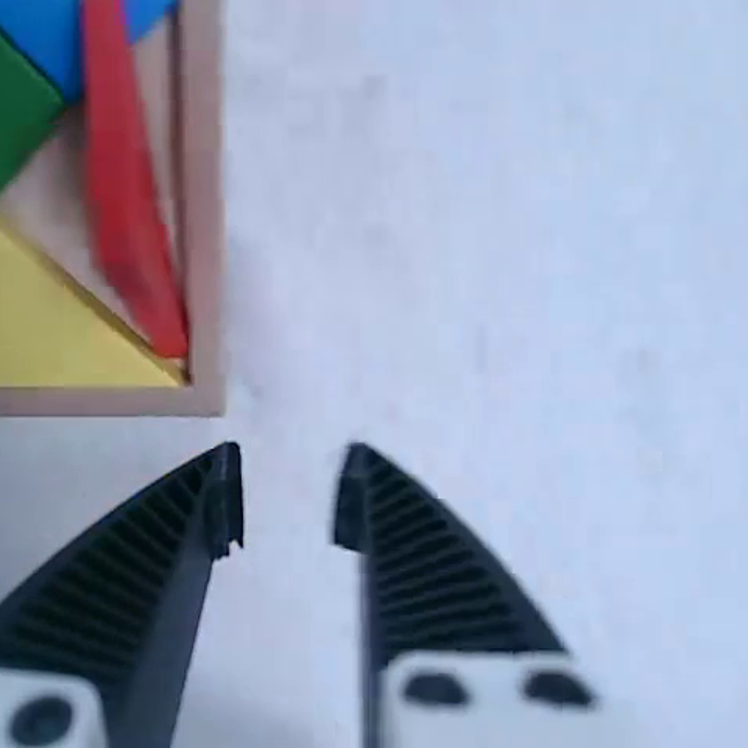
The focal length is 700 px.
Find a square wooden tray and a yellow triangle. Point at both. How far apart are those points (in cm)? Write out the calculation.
Square wooden tray: at (203, 189), depth: about 17.6 cm
Yellow triangle: at (5, 320), depth: about 19.0 cm
Offset in the image plane: about 6.4 cm
Depth offset = 19.0 - 17.6 = 1.4 cm
Straight-line distance = sqrt(offset in the image plane^2 + depth offset^2) = sqrt(6.4^2 + 1.4^2) = 6.6 cm
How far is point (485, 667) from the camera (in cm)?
7.8
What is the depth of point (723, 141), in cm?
17.0
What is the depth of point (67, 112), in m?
0.171
